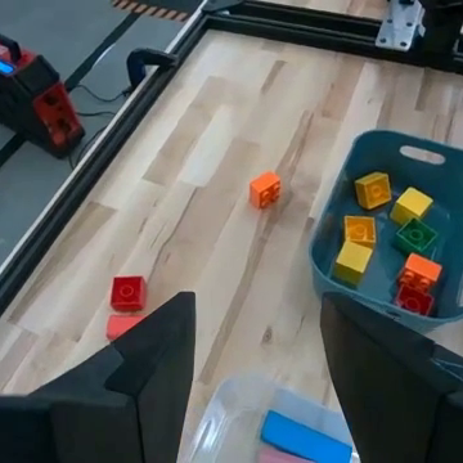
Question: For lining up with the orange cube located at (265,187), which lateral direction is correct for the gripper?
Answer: Right.

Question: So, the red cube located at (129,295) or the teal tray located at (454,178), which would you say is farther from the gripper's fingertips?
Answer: The teal tray.

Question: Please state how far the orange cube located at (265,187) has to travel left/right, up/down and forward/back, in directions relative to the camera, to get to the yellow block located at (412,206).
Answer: Right by 158 mm, down by 24 mm, back by 31 mm.

